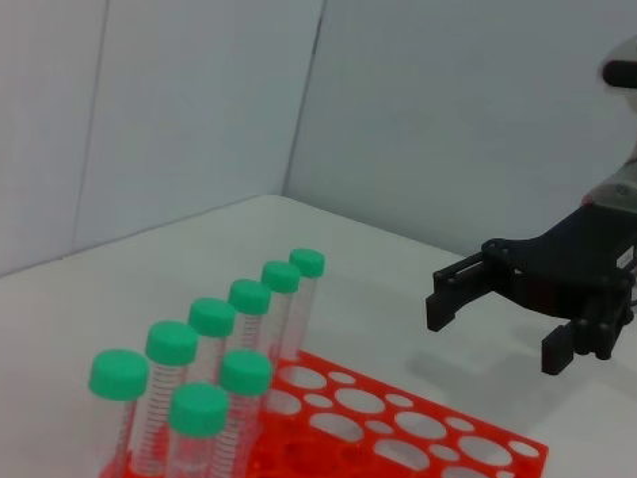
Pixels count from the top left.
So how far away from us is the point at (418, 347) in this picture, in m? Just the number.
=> 0.689
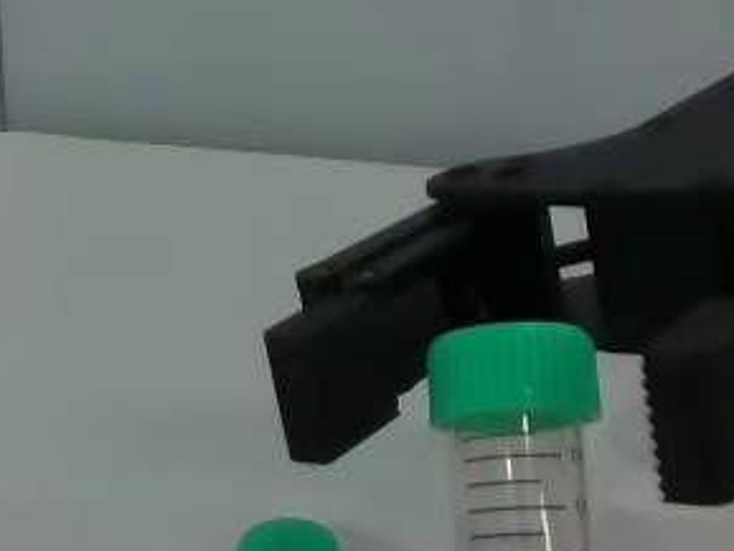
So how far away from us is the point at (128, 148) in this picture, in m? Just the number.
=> 0.804
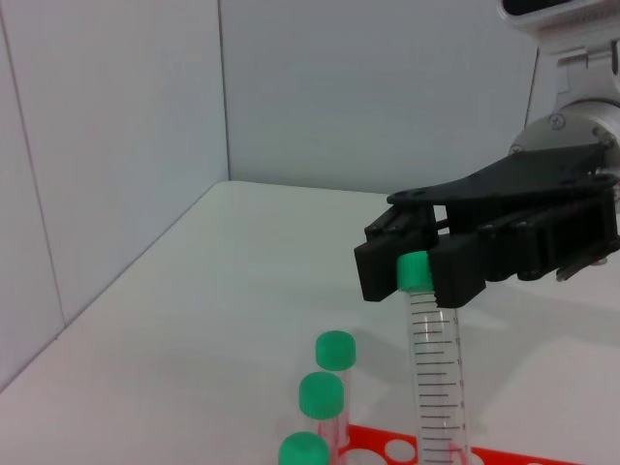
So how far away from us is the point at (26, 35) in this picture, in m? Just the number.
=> 0.421
